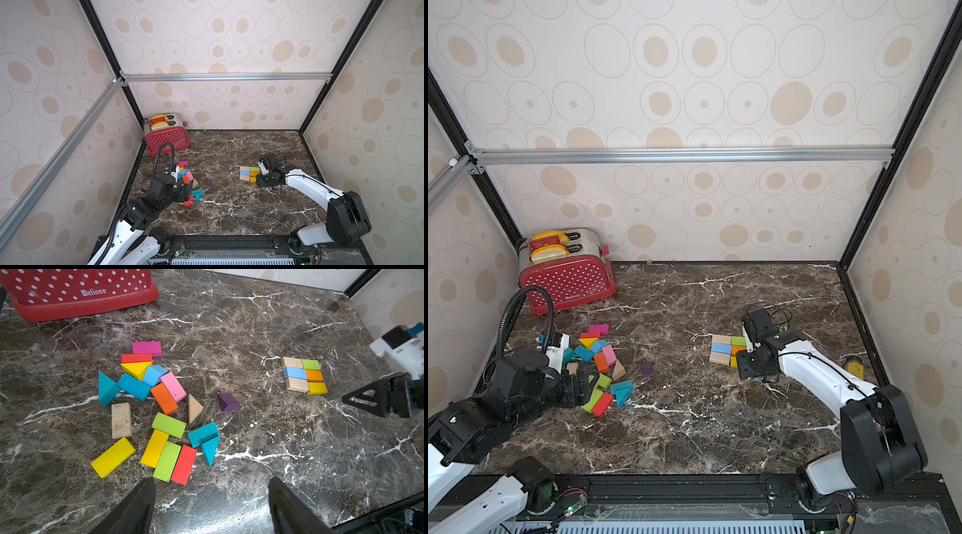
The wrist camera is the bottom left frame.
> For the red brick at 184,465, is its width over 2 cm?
Yep.
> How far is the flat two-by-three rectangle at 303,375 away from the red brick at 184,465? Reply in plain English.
38.0 cm
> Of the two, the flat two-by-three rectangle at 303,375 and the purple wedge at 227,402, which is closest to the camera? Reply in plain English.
The purple wedge.
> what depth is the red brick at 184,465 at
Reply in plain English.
Its depth is about 27.1 cm.
